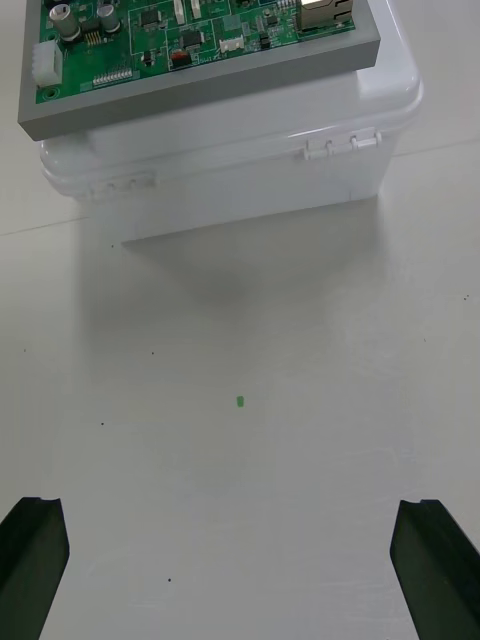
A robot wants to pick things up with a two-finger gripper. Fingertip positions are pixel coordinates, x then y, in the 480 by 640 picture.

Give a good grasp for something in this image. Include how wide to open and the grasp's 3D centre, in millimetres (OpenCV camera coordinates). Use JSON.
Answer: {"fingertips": [[10, 74], [91, 56]], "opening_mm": 48, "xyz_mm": [-102, -142, 216]}

